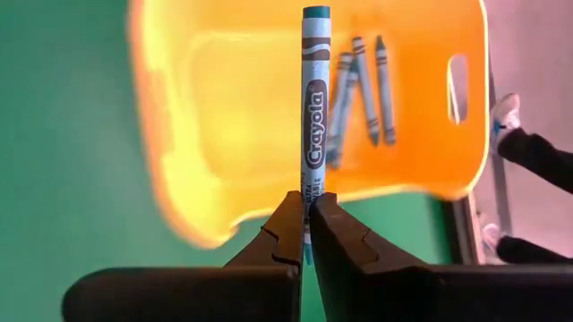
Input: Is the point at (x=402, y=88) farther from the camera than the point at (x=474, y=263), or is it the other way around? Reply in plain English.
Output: The point at (x=474, y=263), I'd say.
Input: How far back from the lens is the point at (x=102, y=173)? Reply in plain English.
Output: Depth: 20.2 centimetres.
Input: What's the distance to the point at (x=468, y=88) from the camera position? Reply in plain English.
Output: I'd estimate 19.6 centimetres.
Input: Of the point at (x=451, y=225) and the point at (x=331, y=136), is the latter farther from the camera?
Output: Nope
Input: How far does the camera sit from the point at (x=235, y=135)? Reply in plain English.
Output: Estimated at 22.2 centimetres.
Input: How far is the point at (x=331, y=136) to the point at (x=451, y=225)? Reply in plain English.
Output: Roughly 16.1 centimetres in a straight line.
